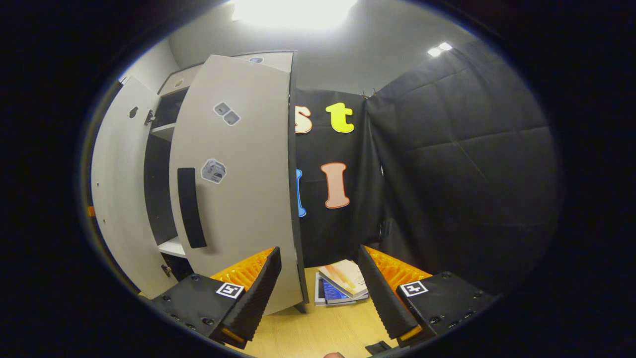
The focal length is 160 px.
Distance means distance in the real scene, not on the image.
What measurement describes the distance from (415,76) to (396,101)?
252 mm

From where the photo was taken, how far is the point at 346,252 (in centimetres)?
100.1

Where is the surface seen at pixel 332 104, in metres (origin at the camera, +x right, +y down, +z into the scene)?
(0.105, -0.686, 1.089)

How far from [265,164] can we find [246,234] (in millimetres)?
181

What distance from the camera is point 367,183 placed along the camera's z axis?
3.492 feet

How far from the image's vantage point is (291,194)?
0.363 m

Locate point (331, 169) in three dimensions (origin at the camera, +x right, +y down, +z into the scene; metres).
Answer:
(0.082, -0.099, 1.022)

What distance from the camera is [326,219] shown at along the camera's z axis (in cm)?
98.1

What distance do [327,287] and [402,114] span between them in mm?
1078

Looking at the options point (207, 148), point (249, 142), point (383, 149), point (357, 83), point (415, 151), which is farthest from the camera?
point (357, 83)

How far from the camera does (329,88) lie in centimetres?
112.9

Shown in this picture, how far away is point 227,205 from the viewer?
285mm

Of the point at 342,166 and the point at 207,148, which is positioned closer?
the point at 207,148

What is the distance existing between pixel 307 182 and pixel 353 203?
346 millimetres

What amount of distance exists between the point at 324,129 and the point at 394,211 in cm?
79.1

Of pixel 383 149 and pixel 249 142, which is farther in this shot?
pixel 383 149

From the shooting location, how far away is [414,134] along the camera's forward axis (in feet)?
2.329

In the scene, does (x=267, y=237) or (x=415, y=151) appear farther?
(x=415, y=151)

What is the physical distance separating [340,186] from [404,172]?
418 mm

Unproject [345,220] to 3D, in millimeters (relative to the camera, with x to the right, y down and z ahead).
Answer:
(172, 278, 1018)

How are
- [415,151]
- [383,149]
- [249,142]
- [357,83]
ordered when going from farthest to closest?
1. [357,83]
2. [383,149]
3. [415,151]
4. [249,142]

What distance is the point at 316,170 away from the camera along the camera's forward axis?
99.2cm

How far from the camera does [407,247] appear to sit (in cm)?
83.9
